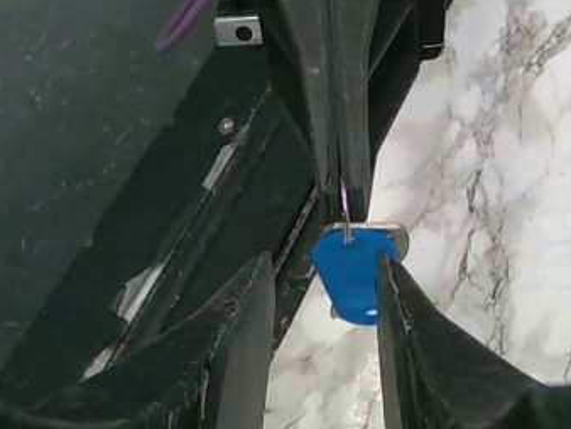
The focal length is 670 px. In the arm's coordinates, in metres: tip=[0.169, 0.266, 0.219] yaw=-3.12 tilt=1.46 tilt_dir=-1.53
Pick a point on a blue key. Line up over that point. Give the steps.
Blue key: pixel (343, 262)
Where the gripper would land: (346, 324)
Gap right in the image ≈ 0.001 m
Gap up in the image ≈ 0.012 m
Image right, in the arm's axes = (cos(yaw), sin(yaw)) = (cos(-3.12), sin(-3.12)) = (-1.000, -0.022)
Image up, in the arm's axes = (-sin(yaw), cos(yaw)) = (0.022, -1.000)
Move = gap right · image right + gap up · image up = 0.001 · (-1.000, -0.022) + 0.012 · (0.022, -1.000) = (-0.001, -0.012) m
Target = tip + move = (0.169, 0.266) + (-0.001, -0.012) = (0.168, 0.254) m
Distance to move = √((-0.001)² + (-0.012)²) = 0.012 m
Already lined up (within 0.02 m)? 0.012 < 0.02, so yes
